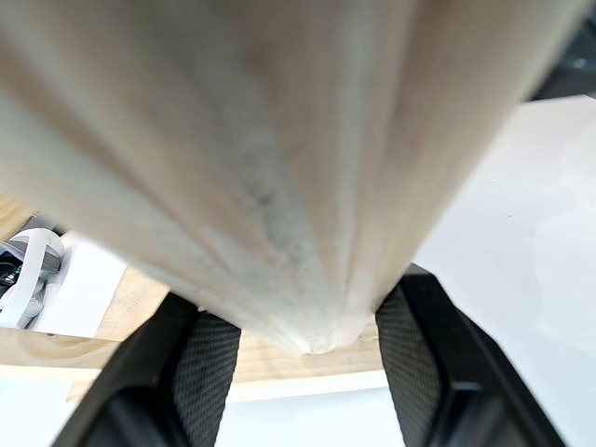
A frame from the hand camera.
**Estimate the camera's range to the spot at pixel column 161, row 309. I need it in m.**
Around 0.063 m

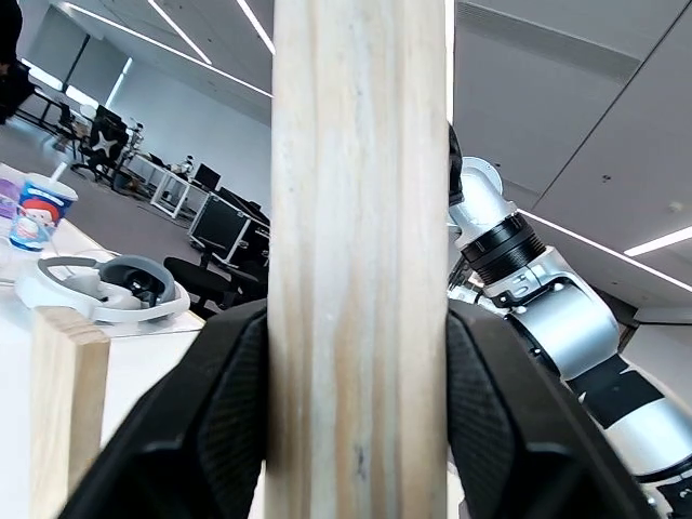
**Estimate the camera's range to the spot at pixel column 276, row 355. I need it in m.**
Around 0.074 m

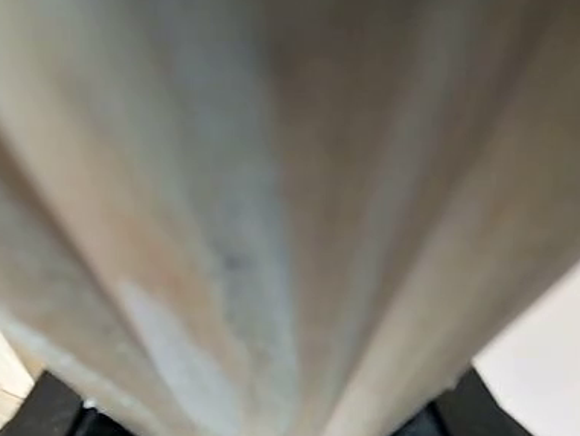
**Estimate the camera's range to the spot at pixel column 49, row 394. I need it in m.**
Around 0.061 m

